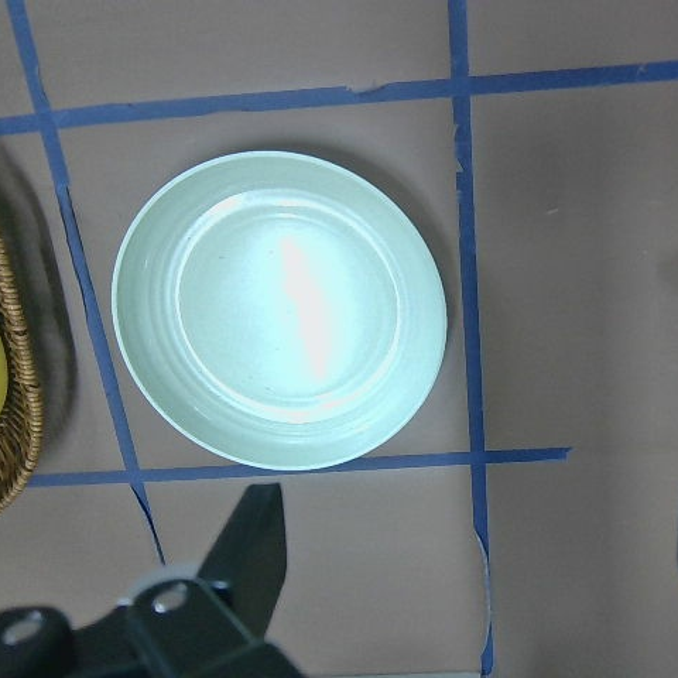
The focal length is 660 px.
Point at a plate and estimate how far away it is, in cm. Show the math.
Location: (278, 314)
Edges: (112, 310), (445, 310)
Apparent size = 445 - 112 = 333 px
True size ~ 19.6 cm
Distance from the camera = focal length * true size / apparent size = 660 * 19.6 / 333 = 38.8 cm
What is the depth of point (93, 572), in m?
0.486
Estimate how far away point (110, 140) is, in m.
0.379
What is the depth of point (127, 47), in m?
0.362
